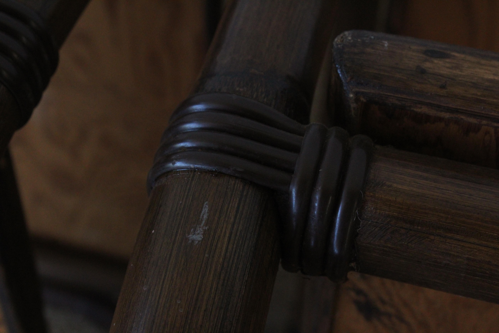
approx. length of the white scratch on wood at (199, 227): 12 millimeters
the white scratch on wood at (199, 227) distance to camera: 209 millimeters
